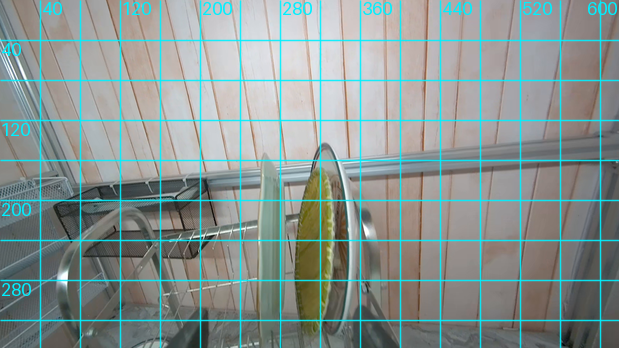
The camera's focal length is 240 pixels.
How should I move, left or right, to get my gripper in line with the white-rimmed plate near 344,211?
Right
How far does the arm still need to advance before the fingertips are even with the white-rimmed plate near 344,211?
Around 10.9 cm
